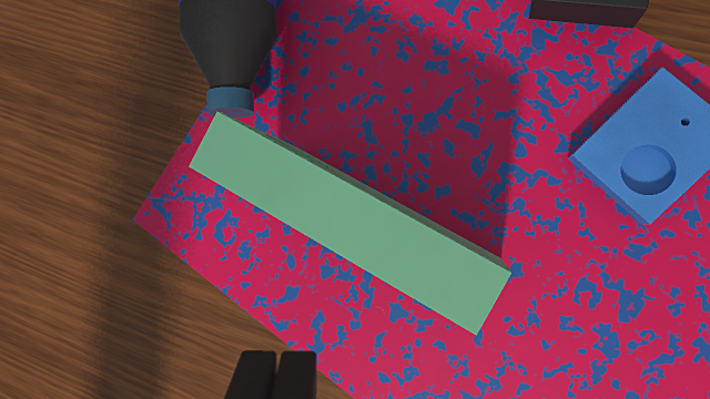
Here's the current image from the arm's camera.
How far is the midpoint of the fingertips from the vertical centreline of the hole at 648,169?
5.7 in
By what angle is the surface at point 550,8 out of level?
90 deg
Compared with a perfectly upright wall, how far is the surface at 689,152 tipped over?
90 deg
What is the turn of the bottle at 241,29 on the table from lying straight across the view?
88 deg
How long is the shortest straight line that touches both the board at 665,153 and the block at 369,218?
2.8 in
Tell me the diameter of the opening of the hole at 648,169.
1.1 in
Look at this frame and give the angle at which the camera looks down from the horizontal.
76 deg
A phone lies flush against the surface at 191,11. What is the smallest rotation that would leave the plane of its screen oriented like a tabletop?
21 deg
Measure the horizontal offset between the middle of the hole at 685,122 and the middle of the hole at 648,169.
1.3 in
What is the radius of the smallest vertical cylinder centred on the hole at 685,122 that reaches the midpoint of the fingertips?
6.8 in
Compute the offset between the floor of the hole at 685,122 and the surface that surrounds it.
0.2 in
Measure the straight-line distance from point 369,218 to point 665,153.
7.3 in
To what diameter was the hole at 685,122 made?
0.2 in
